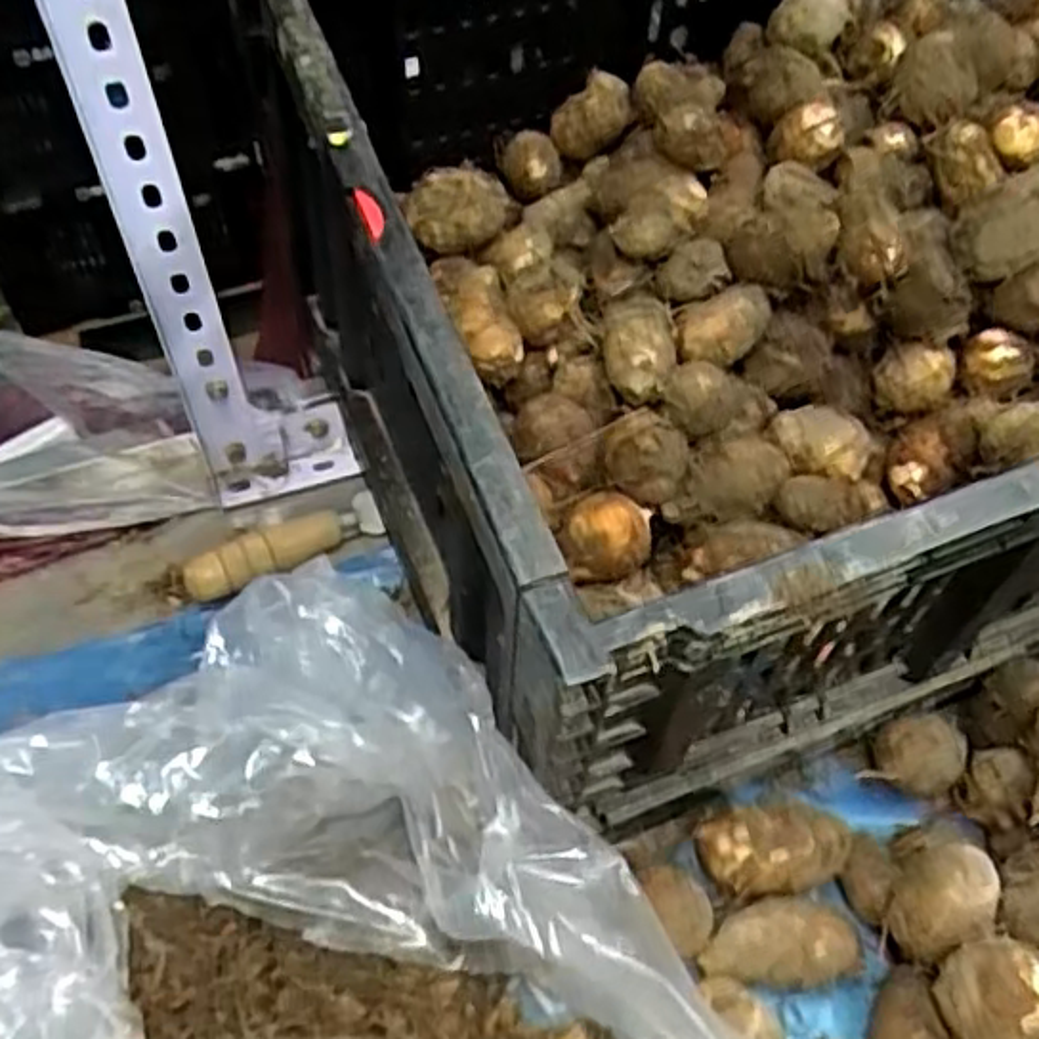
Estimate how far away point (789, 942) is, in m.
0.436
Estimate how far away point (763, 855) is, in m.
0.455
